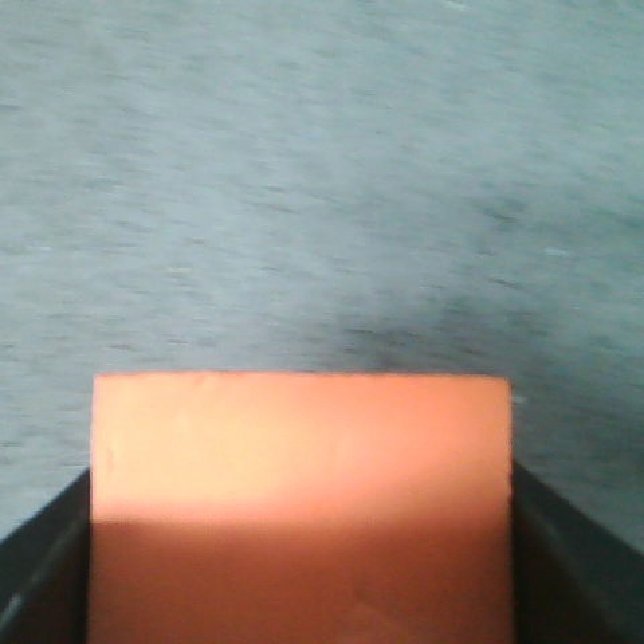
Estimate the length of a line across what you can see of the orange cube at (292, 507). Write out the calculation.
Physical size ≈ 5.7 cm
Edges: (91, 507), (509, 507)
Size in pixels = 509 − 91 = 418 px
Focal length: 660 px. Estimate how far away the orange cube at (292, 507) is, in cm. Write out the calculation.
Depth = focal length × physical size / size in pixels = 660 × 5.7 / 418 = 9.0 cm
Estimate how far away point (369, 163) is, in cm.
24.6
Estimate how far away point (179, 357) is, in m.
0.236
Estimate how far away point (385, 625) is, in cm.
8.9
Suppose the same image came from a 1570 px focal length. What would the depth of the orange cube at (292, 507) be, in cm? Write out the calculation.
Depth = focal length × physical size / size in pixels = 1570 × 5.7 / 418 = 21.4 cm
